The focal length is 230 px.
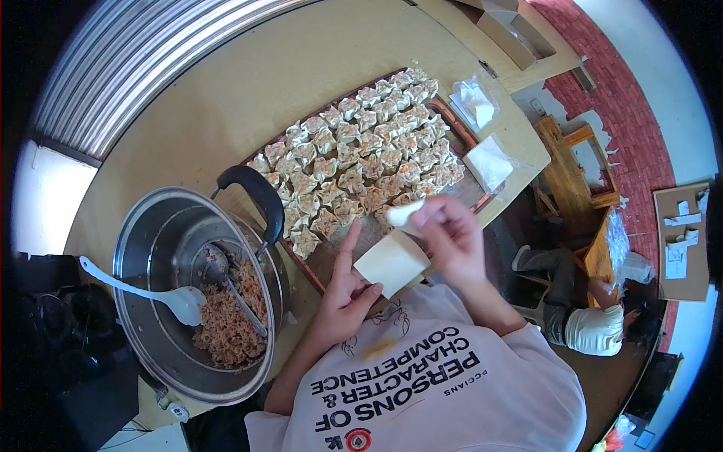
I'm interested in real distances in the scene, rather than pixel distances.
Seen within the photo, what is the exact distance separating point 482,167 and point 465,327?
0.25 meters

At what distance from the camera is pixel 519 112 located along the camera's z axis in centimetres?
41.4

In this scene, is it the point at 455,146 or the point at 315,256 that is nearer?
the point at 315,256

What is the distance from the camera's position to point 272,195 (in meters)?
0.19

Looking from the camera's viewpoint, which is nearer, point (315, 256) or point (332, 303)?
point (332, 303)

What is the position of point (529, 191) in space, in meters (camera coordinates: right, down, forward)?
(1.208, -0.306, 1.453)

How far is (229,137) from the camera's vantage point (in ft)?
1.09

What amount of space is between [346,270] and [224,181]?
0.17 metres

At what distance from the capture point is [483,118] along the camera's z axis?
389 millimetres

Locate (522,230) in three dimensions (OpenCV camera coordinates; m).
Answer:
(1.163, -0.007, 1.505)

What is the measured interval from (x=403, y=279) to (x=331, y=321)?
0.360 ft

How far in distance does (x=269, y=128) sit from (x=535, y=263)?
1.69 meters

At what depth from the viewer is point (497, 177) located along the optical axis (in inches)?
13.87

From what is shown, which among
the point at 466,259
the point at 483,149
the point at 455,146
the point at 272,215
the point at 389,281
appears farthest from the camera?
the point at 455,146

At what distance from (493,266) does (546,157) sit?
1261 mm

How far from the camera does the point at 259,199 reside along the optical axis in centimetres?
19.2

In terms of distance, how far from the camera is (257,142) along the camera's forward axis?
0.33 m

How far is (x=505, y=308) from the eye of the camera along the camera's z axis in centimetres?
28.8

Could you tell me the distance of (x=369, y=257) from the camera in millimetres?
283

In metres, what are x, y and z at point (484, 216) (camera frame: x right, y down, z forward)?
(0.205, -0.027, 0.382)

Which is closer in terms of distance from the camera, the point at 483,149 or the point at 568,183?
the point at 483,149

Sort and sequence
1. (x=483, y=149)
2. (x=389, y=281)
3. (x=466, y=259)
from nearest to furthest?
(x=466, y=259) → (x=389, y=281) → (x=483, y=149)

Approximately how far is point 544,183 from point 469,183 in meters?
1.51
